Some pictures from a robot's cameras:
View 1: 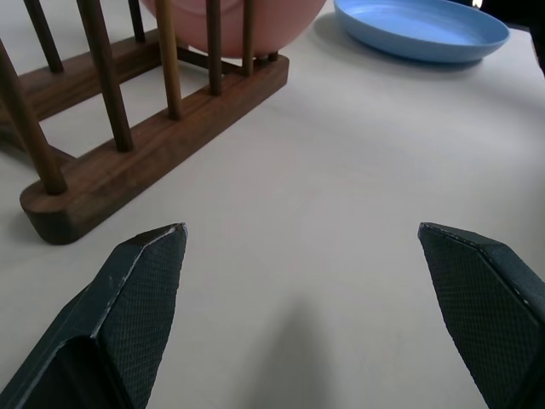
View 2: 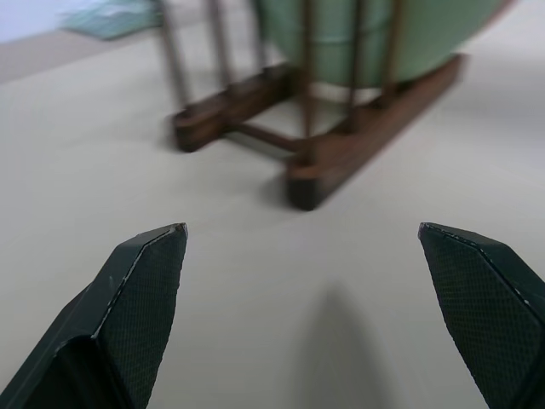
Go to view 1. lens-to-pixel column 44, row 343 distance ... 2 in.
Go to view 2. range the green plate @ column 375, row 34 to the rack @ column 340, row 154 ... 3 in.
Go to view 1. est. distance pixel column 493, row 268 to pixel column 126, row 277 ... 3 in.
